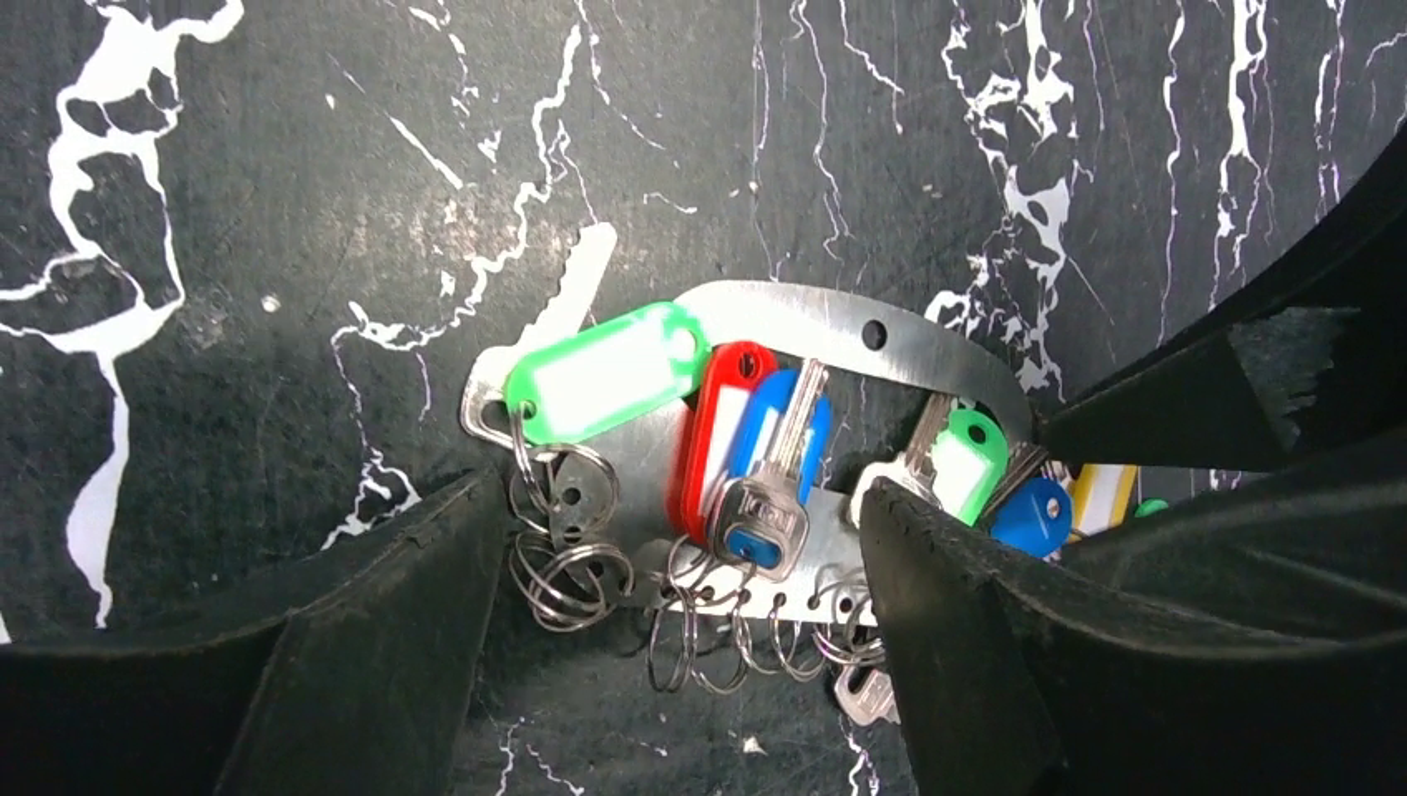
**Does the green tag located at (603, 377) stretch wider than 1 cm?**
yes

**So how far away from us is the green tag located at (603, 377) in this picture? A rough figure will do.**
~15 cm

